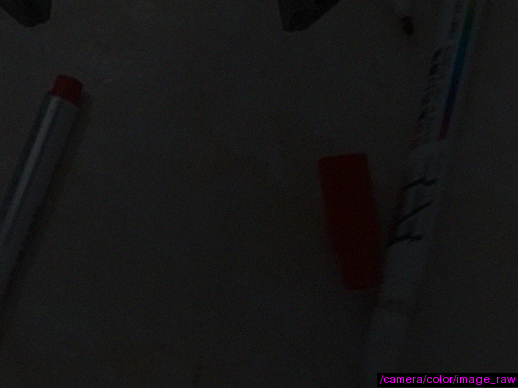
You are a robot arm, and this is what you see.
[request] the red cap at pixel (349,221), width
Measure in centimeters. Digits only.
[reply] 1.3
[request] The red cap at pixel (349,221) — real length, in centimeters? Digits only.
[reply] 3.4
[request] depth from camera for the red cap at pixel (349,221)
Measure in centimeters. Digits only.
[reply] 17.9
